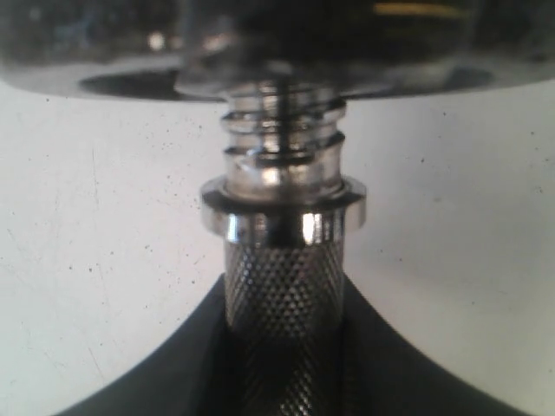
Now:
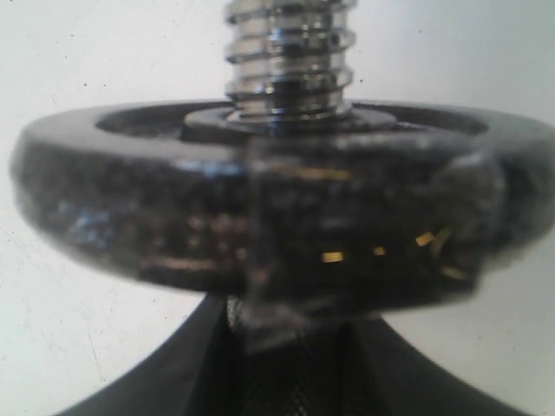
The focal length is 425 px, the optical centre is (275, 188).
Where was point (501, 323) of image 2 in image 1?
[489, 266]
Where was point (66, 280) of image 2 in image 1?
[54, 287]
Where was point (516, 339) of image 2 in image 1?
[506, 280]
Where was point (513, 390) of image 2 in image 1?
[511, 333]
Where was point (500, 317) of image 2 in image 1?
[487, 260]
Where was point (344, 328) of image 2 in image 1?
on the gripper
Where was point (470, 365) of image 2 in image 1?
[463, 313]
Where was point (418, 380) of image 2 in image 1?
on the gripper
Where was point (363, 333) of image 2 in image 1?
on the gripper
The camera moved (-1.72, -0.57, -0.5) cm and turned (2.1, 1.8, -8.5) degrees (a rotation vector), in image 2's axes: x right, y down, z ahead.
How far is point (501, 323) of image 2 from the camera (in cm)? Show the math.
In image 1: (489, 266)
Lens distortion: small
Without the rotation = (489, 266) rotated by (-2.1, -1.8, 8.5) degrees = (459, 311)
Disparity in x = 459 - 501 = -42 px
Pixels from centre = 459 - 275 = 184 px
Depth = (focal length · move right - pixels from centre · move ahead) / disparity = (425 · (-1.72) - 184 · (-0.5)) / (-42) = (-731 - (-92)) / (-42) = -639 / (-42) = 15.2 cm
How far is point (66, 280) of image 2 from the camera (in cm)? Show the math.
In image 1: (54, 287)
Lens distortion: small
Without the rotation = (54, 287) rotated by (-2.1, -1.8, 8.5) degrees = (21, 270)
Disparity in x = 21 - 66 = -45 px
Pixels from centre = 21 - 275 = -254 px
Depth = (focal length · move right - pixels from centre · move ahead) / disparity = (425 · (-1.72) - (-254) · (-0.5)) / (-45) = (-731 - 127) / (-45) = -858 / (-45) = 19.1 cm
